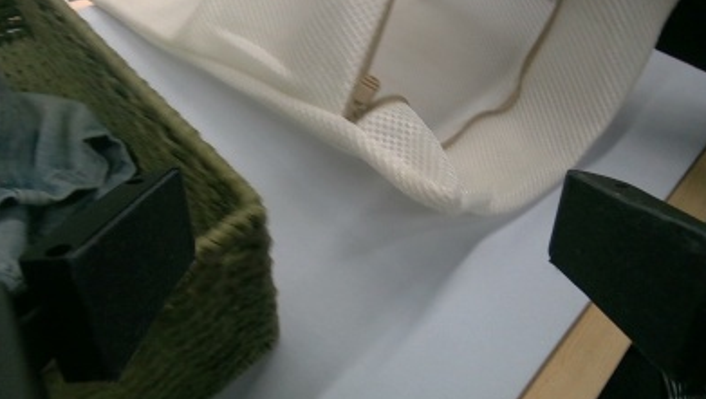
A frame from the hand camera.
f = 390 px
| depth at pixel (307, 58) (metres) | 0.23 |
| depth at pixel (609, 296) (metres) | 0.08 |
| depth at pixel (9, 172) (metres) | 0.22 |
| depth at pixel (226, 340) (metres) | 0.16 |
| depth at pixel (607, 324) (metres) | 0.24 |
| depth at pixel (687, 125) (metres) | 0.35 |
